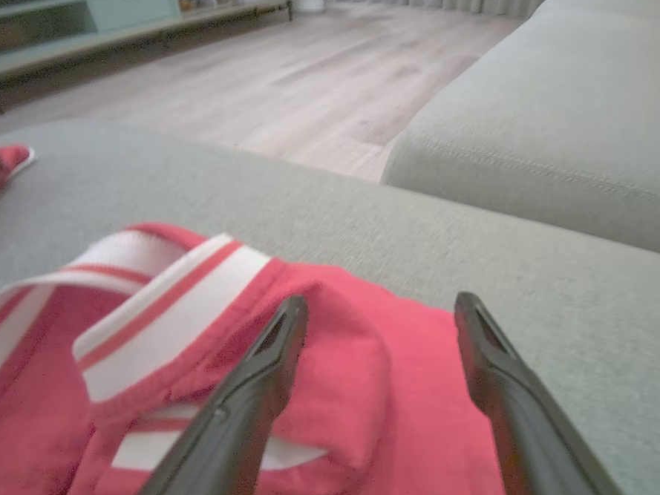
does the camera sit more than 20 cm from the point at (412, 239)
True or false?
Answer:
True
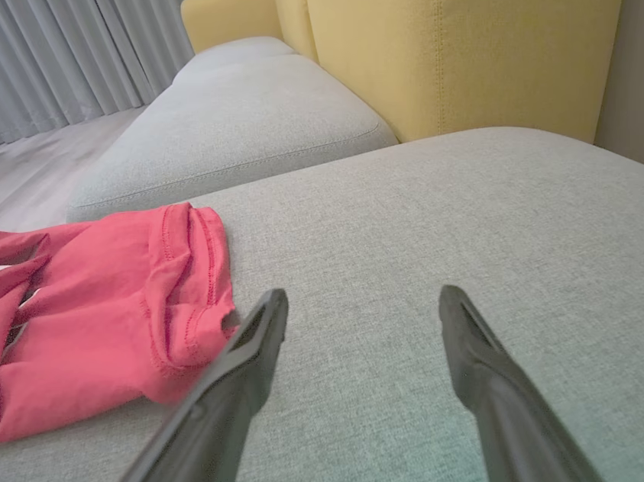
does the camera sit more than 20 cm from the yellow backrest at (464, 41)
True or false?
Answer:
True
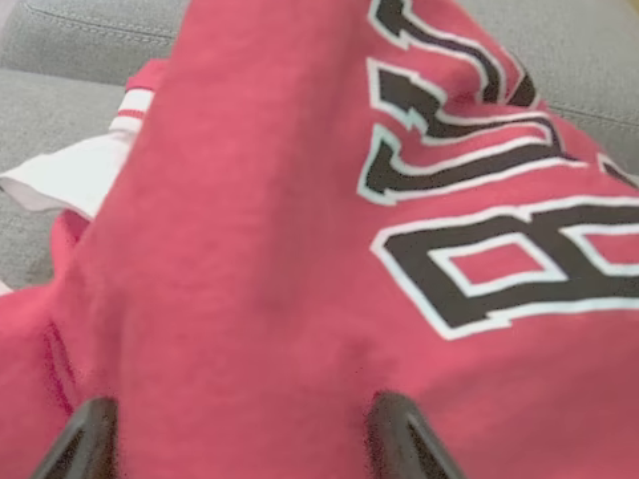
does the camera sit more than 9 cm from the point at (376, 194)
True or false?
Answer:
True
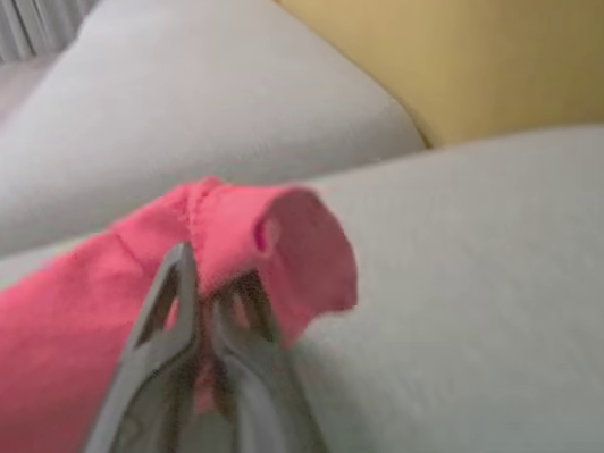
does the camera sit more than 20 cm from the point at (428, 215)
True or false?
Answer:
True
